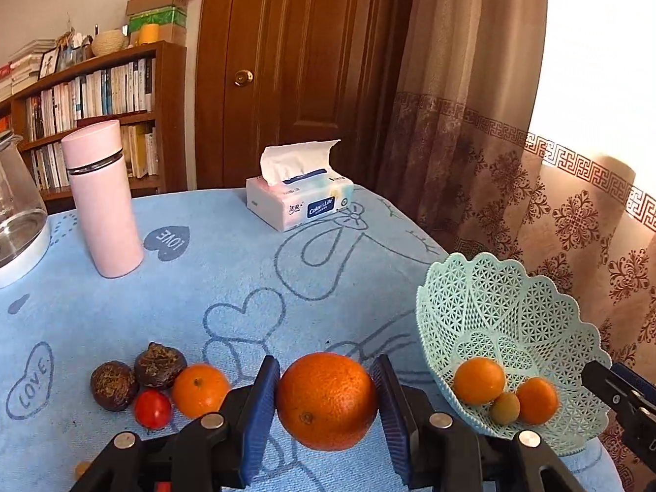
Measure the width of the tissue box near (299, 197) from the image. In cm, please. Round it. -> About 13 cm across.
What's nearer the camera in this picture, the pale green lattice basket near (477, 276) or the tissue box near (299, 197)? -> It's the pale green lattice basket.
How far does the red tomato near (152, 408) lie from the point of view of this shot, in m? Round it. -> Roughly 0.16 m from the viewpoint.
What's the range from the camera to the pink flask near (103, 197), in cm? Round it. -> It's 22 cm away.
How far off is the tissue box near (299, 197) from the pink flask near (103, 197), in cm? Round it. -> Just about 23 cm.
